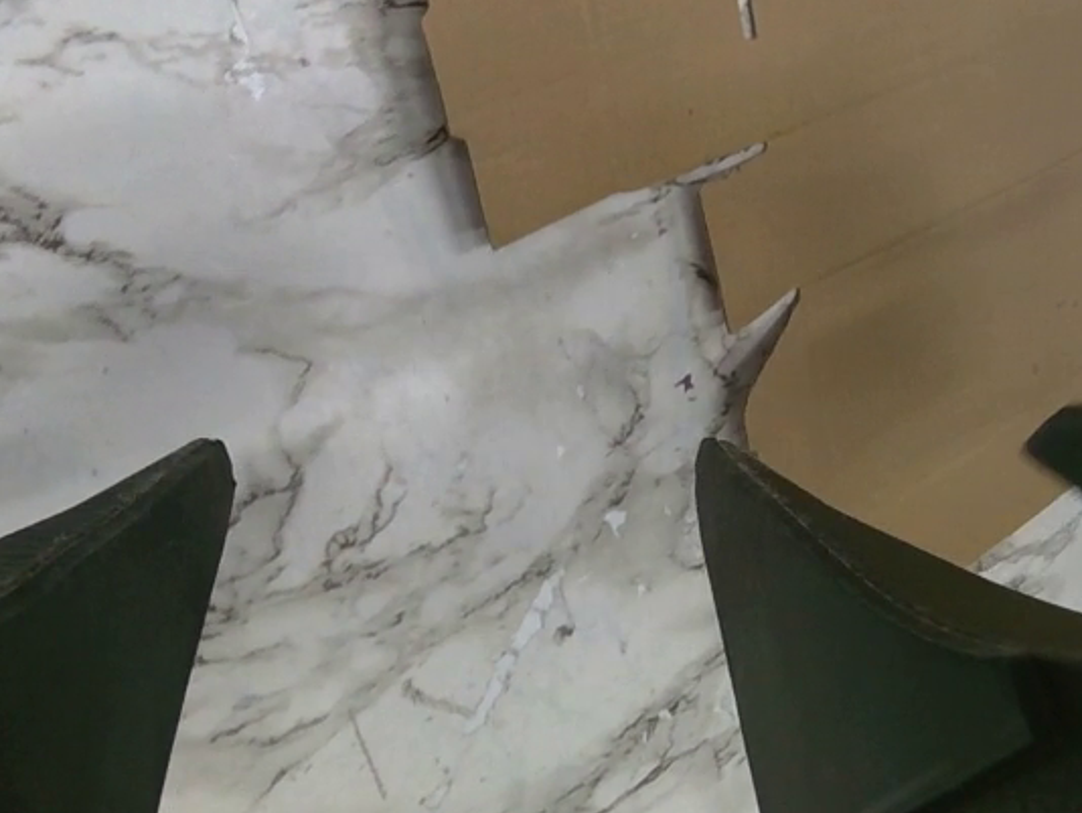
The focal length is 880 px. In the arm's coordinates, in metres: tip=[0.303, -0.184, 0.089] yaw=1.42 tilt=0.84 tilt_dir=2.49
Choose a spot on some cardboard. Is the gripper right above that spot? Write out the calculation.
Cardboard: at (837, 7)
Spot straight below the gripper: (324, 382)
Offset right in the image ≈ 0.163 m
Offset up in the image ≈ 0.103 m
Image right, in the arm's axes = (cos(yaw), sin(yaw)) = (cos(1.42), sin(1.42)) = (0.150, 0.989)
Image up, in the arm's axes = (-sin(yaw), cos(yaw)) = (-0.989, 0.150)
Move = offset right * image right + offset up * image up = 0.163 * (0.150, 0.989) + 0.103 * (-0.989, 0.150) = (-0.077, 0.177) m
Goal = tip + move = (0.303, -0.184) + (-0.077, 0.177) = (0.226, -0.007) m
Length of the move = sqrt((-0.077)^2 + 0.177^2) = 0.193 m
Lined up (within 0.02 m)? 0.193 >= 0.02, so no
